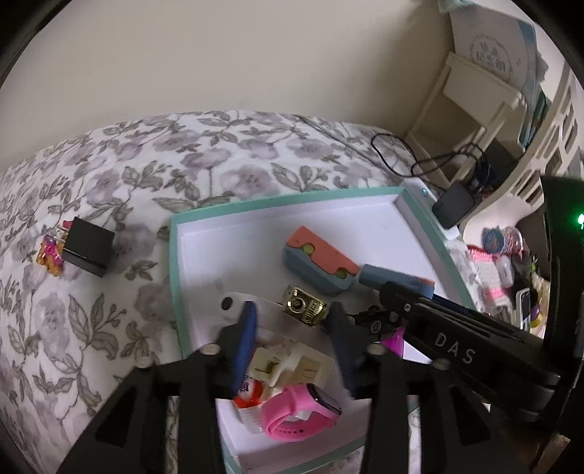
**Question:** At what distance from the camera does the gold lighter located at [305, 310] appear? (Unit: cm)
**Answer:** 12 cm

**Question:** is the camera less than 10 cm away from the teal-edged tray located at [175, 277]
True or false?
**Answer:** false

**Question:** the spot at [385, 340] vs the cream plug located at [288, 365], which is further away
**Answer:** the spot at [385, 340]

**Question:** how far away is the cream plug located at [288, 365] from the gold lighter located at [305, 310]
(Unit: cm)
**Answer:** 5 cm

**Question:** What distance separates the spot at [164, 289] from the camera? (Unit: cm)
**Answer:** 17 cm

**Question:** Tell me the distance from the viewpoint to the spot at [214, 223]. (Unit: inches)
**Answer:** 8 in

